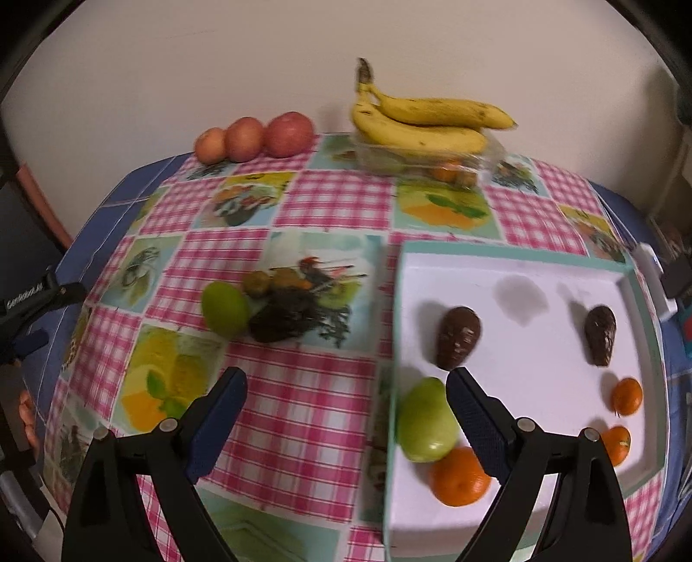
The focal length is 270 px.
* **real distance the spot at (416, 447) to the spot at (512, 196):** 0.32 m
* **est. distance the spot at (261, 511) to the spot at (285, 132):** 0.44 m
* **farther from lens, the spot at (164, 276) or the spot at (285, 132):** the spot at (285, 132)
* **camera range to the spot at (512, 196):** 0.28 m
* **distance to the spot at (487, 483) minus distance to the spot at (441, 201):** -0.17 m
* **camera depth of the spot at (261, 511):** 0.14 m
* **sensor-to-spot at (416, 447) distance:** 0.13 m
